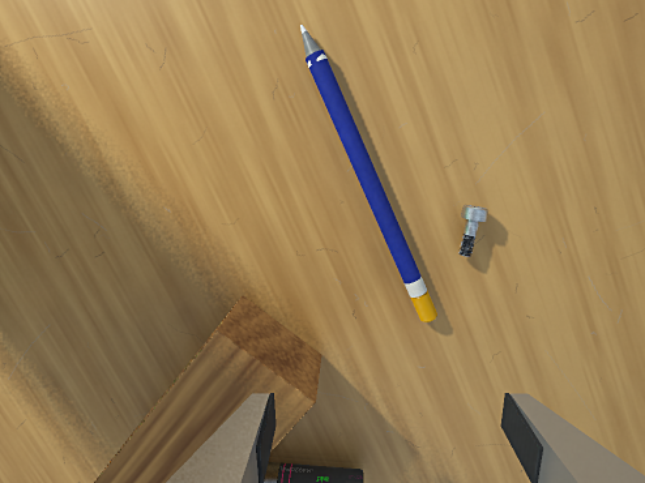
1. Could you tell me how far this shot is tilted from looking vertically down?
Roughly 13°
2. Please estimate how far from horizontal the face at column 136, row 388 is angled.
Roughly 0°
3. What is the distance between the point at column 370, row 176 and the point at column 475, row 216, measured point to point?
Roughly 50 mm
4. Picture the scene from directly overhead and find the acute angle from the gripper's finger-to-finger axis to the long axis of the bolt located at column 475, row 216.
Roughly 81°
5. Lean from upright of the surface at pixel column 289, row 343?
Roughly 0°
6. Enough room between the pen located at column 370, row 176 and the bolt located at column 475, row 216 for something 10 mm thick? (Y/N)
Y
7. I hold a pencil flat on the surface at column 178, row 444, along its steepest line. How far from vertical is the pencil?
Roughly 90°
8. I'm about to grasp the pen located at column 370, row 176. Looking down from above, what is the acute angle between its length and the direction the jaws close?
Roughly 66°
